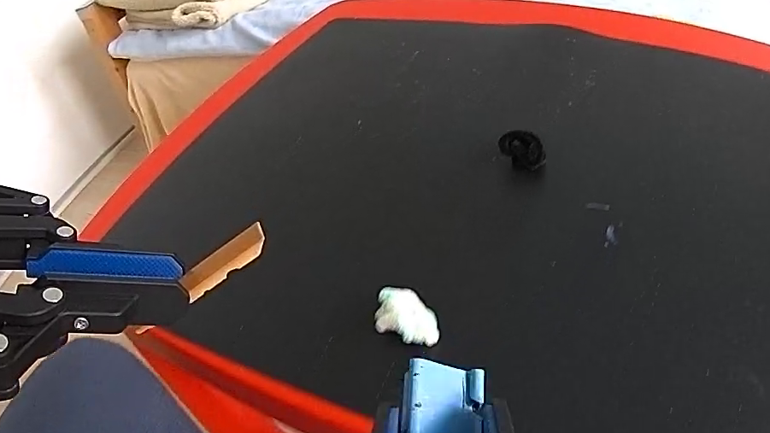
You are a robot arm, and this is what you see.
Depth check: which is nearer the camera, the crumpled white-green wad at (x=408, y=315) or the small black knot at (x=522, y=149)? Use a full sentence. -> Between the crumpled white-green wad at (x=408, y=315) and the small black knot at (x=522, y=149), the one more in the foreground is the crumpled white-green wad.
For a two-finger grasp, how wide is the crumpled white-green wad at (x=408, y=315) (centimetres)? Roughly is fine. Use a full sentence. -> The estimated width of the crumpled white-green wad at (x=408, y=315) is 3 centimetres.
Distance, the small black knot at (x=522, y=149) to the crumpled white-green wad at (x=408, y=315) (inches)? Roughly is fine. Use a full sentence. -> The Euclidean distance from the small black knot at (x=522, y=149) to the crumpled white-green wad at (x=408, y=315) measures 6 inches.
